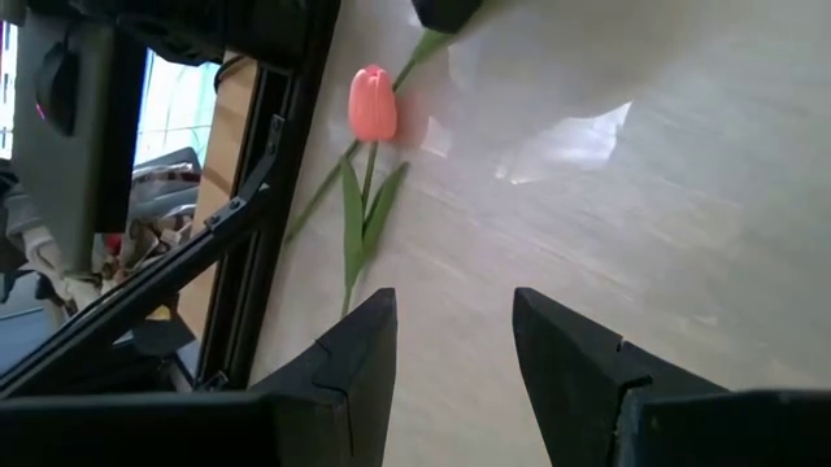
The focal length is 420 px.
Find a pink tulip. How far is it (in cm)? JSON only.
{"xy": [373, 114], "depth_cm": 27.3}
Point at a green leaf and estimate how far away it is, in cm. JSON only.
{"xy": [384, 196], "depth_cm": 29.3}
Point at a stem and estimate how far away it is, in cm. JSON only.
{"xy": [373, 148], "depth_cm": 30.2}
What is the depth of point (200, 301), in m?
0.455
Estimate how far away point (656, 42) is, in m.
0.187
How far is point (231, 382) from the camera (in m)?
0.410
